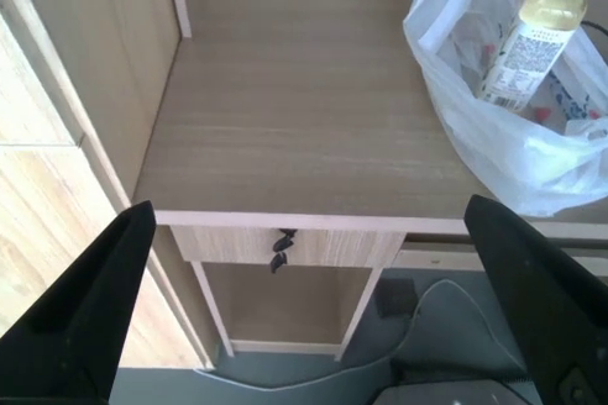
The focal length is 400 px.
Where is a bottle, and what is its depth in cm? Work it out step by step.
Pixel: (546, 22)
Edge pixels: (508, 35), (554, 61)
Apparent span = √((554 - 508)² + (61 - 35)²) = 53 px
Physical span ≈ 5.5 cm
Distance = focal length × physical span / apparent span = 400 × 5.5 / 53 = 41.5 cm
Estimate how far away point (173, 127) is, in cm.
48.9
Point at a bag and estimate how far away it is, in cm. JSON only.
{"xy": [546, 167], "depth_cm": 35.6}
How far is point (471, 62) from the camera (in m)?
0.530
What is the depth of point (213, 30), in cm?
60.3
